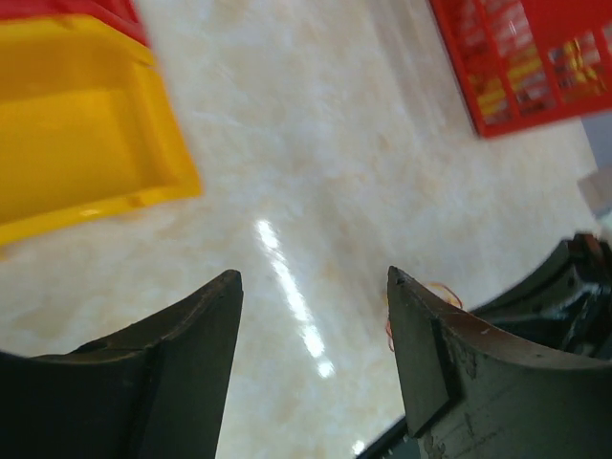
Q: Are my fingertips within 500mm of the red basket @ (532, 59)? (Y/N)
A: Y
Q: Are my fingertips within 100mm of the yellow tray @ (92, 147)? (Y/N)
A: N
